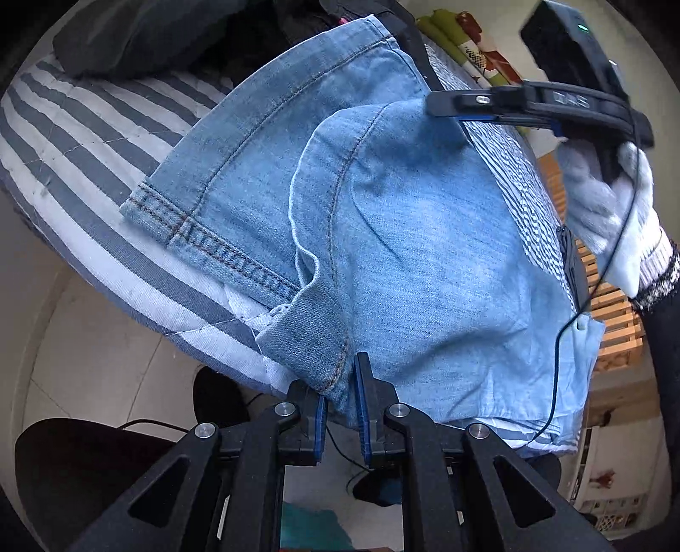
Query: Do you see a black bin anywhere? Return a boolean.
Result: false
Query: Locate the light-blue denim pants with one point.
Result: (x=404, y=238)
